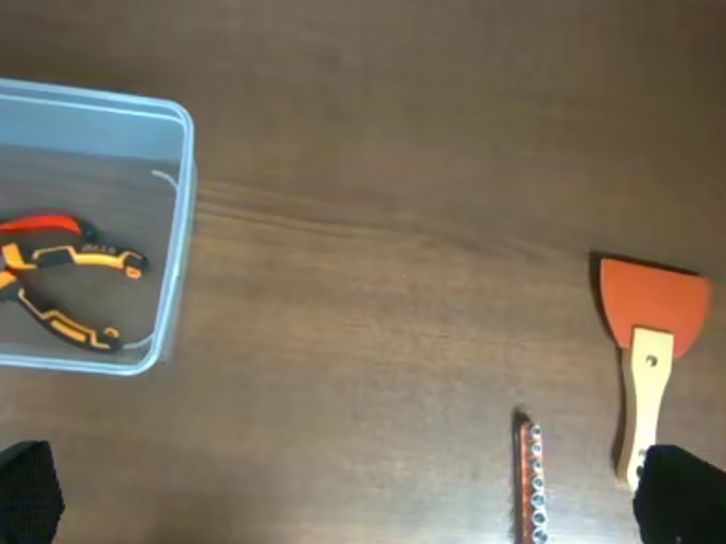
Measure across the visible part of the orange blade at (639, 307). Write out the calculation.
Physical size ≈ 8.8 cm
Edges: (602, 300), (702, 320)
Size in the image = √((702 − 602)² + (320 − 300)²) = 102 px
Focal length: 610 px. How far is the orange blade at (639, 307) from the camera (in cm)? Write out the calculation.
Distance = focal length × physical size ÷ size in the image = 610 × 8.8 ÷ 102 = 52.6 cm
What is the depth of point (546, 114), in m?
0.55
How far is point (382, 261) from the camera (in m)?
0.50
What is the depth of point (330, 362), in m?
0.48
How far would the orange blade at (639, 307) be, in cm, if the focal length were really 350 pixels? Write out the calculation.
Distance = focal length × physical size ÷ size in the image = 350 × 8.8 ÷ 102 = 30.2 cm
